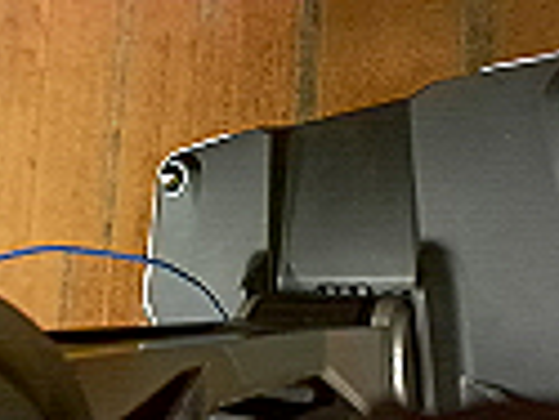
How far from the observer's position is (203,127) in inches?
38.84

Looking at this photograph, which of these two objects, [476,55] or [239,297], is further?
[476,55]

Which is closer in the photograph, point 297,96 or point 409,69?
point 409,69

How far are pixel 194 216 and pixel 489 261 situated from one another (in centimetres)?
39.3

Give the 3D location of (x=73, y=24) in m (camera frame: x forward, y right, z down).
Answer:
(1.328, -0.682, -0.617)

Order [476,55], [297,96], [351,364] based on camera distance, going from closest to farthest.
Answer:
[351,364] < [476,55] < [297,96]

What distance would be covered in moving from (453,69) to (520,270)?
0.452 meters

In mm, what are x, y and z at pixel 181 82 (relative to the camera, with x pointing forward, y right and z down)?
(1041, -254, -330)

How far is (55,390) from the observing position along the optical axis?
12.7 cm

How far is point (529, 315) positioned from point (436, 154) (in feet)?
0.583

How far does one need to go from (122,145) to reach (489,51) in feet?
3.028

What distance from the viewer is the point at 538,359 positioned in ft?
1.185

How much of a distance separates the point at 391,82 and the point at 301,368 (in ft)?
2.043

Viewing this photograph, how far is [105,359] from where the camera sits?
16.6 centimetres

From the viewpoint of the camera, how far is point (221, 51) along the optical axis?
97.7cm

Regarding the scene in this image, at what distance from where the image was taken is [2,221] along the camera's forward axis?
146.6 centimetres

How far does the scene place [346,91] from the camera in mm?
800

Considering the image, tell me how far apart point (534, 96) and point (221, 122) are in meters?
0.684

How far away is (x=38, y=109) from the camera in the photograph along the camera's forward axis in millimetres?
1403

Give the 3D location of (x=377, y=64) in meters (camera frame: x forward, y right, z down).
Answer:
(0.774, 0.187, -0.278)

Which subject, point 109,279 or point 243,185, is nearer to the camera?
point 243,185

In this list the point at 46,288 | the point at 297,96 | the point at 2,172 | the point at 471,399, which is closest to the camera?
the point at 471,399

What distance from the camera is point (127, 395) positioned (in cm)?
16.7
